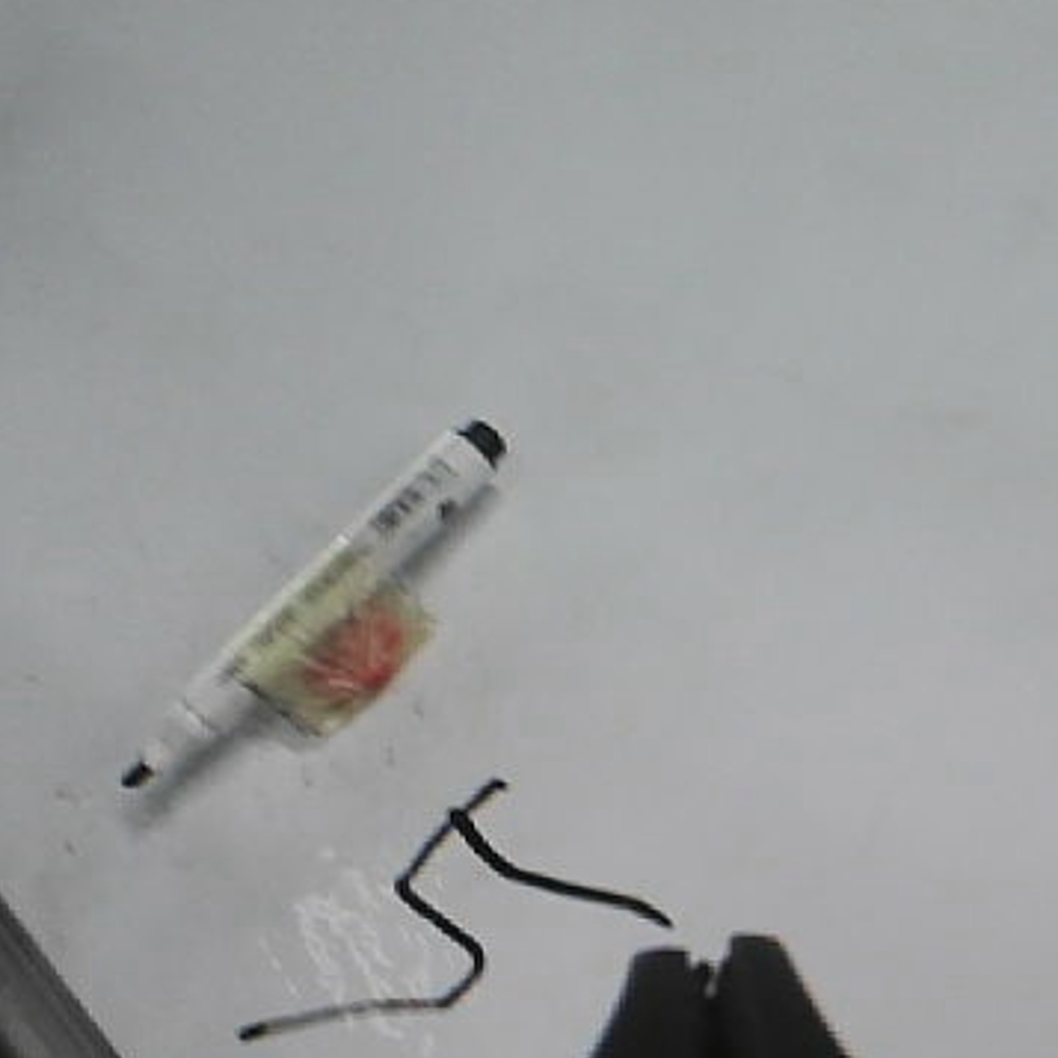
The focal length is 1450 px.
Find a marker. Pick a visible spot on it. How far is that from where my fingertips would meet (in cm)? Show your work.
Where the fingertips would meet: at (728, 1053), depth ≈ 11.7 cm
Marker: at (342, 600), depth ≈ 38.3 cm
Forward = object depth − fingertip depth = 38.3 − 11.7 = 26.6 cm
Right of the fingertips ≈ -10.0 cm
Down from the fingertips ≈ -4.7 cm
Distance = √(forward² + right² + down²) = √(26.6² + (-10.0)² + (-4.7)²) = 28.8 cm
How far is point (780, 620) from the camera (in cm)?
36.5
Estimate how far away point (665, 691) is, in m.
0.366
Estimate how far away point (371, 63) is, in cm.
51.2
